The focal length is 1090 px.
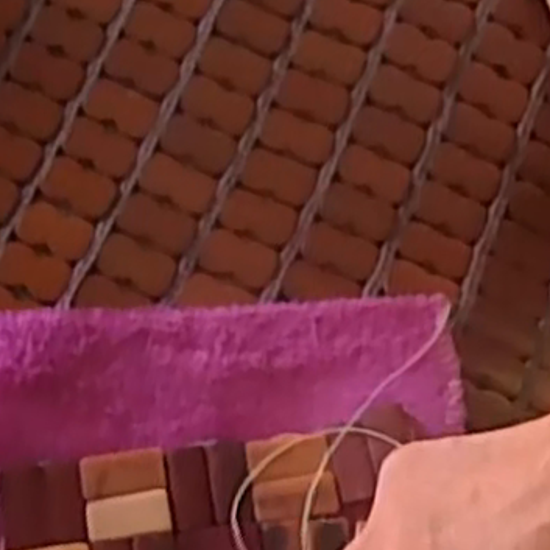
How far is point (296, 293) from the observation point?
40.0 centimetres

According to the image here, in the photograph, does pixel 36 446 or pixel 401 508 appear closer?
pixel 401 508

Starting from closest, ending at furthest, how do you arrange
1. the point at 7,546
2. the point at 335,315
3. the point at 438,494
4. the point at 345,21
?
1. the point at 438,494
2. the point at 7,546
3. the point at 335,315
4. the point at 345,21

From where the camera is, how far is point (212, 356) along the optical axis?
1.264ft

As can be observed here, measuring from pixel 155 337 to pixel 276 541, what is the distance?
0.270 feet

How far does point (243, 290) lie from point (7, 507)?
0.11 metres

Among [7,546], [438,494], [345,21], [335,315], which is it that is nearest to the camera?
[438,494]

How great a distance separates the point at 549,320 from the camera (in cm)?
41.5

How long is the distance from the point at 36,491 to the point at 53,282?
7.7cm

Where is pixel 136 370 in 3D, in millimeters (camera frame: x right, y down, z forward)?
(-49, 33, 381)

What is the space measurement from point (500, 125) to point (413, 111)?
0.115 feet

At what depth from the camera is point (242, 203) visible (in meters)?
0.41

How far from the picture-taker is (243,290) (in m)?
0.40

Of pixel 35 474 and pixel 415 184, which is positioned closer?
pixel 35 474

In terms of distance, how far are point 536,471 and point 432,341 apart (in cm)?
9.8

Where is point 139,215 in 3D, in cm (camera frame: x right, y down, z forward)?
(-5.1, -2.2, 40.4)

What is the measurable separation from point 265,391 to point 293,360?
15 millimetres

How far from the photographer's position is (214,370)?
0.38 meters

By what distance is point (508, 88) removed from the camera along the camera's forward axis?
43.7 cm

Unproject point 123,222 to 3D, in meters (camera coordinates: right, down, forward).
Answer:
(-0.056, -0.020, 0.403)

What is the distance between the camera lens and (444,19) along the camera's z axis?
43.7cm

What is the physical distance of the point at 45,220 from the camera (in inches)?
15.74

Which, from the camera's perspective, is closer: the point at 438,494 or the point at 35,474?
the point at 438,494
